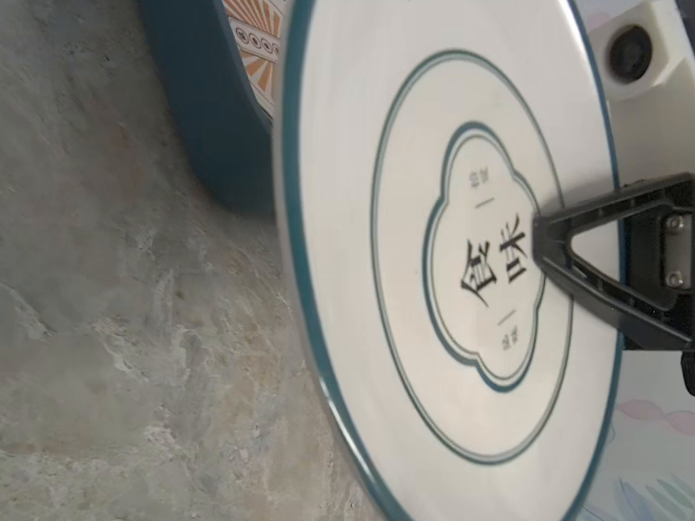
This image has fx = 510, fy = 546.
I'm trying to tell which is farther from the camera, the plate @ (450, 415) or the surface at (232, 352).

surface at (232, 352)

Where along the depth axis is the surface at (690, 224), counting from the camera, in inches?

7.8

How far apart are the surface at (434, 356) and the plate @ (450, 415) in real space, point to point, in inches?

0.7

Estimate depth: the surface at (463, 34). Report lengths in inches.

6.2

The surface at (225, 291) is further than the surface at (434, 356) by how much, in inches?

7.1

Q: distance between the surface at (225, 291) and the surface at (284, 428), in inches?

3.4

what's the real distance the surface at (690, 224) to the surface at (463, 34)
Report lengths in inches.

4.7

Camera-to-surface at (186, 316) range, in inches?

11.2

